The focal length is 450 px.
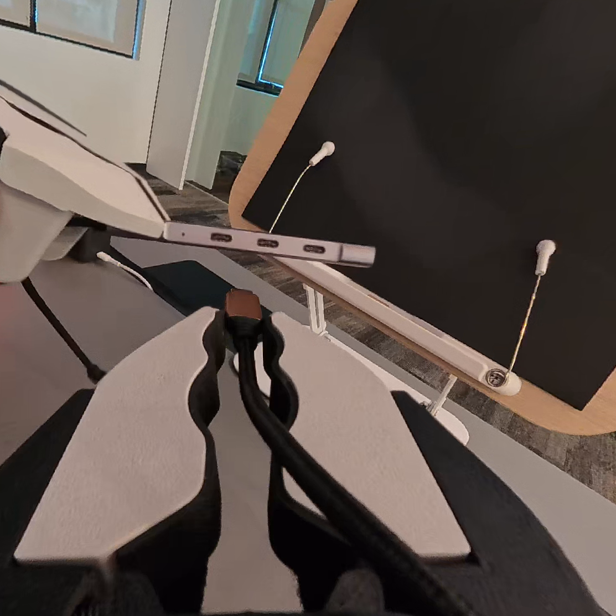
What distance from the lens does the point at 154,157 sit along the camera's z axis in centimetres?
344.5

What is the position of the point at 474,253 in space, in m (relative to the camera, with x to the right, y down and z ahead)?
(0.108, -0.035, 0.326)

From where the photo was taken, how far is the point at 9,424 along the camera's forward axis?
0.28 meters

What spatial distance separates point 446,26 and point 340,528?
389mm

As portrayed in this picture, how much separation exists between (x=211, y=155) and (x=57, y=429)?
3.81 m

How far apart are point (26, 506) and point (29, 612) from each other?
18mm

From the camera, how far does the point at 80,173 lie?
14.3cm

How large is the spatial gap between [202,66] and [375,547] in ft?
11.51

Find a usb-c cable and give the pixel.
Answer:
[357,517]

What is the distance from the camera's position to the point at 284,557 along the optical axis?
75 millimetres

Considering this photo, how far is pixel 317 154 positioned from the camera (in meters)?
0.36

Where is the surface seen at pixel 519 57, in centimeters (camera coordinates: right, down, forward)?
(13.8, -16.8, 34.1)

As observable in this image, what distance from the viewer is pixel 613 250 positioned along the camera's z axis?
0.30 meters

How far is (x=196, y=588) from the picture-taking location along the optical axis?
24.2 centimetres

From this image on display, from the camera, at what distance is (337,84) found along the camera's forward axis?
38.0cm
